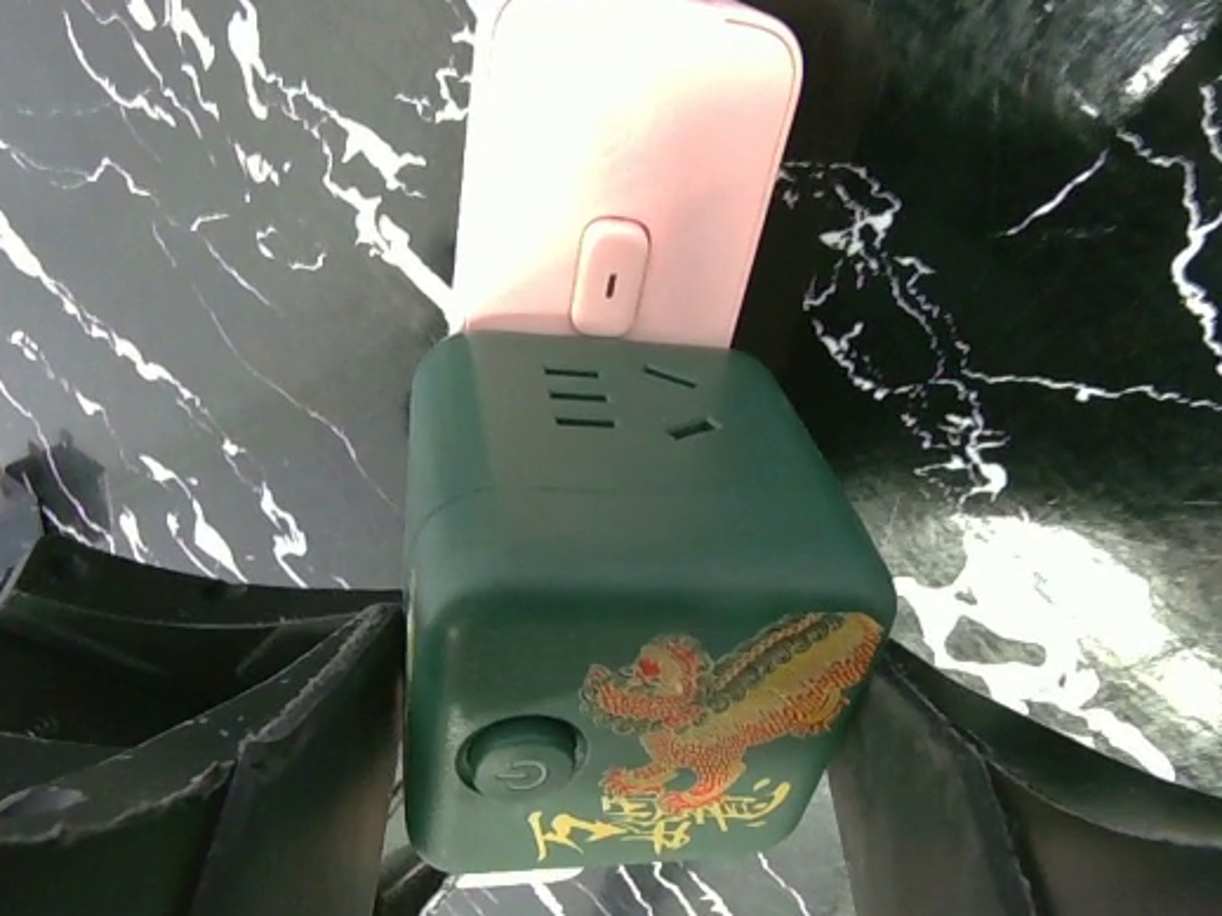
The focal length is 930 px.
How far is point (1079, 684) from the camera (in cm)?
16.4
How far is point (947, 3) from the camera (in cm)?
12.9
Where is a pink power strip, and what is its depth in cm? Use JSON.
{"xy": [632, 102], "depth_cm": 12.1}
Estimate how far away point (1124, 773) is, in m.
0.082
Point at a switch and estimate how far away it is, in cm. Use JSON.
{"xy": [618, 243], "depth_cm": 13.1}
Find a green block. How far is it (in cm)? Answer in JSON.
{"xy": [653, 606], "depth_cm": 9.9}
